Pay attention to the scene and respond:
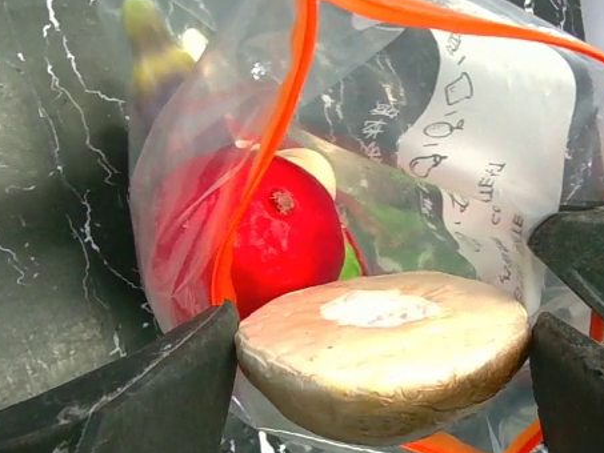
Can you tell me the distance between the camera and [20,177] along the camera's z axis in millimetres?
323

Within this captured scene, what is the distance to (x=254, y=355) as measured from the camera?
0.128 meters

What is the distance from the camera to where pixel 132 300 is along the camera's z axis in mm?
353

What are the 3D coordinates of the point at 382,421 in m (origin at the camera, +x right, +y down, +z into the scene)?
(0.016, 0.038, 0.111)

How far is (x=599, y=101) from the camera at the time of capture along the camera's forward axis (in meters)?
0.125

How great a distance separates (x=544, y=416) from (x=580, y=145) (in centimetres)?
6.4

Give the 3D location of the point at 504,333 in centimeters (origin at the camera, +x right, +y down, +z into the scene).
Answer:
(4.4, 2.3, 12.0)

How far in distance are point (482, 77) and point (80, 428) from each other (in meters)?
0.109

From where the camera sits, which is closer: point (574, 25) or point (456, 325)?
point (456, 325)

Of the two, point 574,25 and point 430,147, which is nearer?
point 430,147

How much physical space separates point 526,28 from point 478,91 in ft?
0.065

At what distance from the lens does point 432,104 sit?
0.473 feet

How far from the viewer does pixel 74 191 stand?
33.7cm

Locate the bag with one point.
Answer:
(368, 176)

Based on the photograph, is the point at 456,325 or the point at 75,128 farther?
the point at 75,128

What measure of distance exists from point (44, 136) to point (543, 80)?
0.908ft

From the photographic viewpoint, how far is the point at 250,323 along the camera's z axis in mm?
139

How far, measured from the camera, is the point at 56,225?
1.089ft
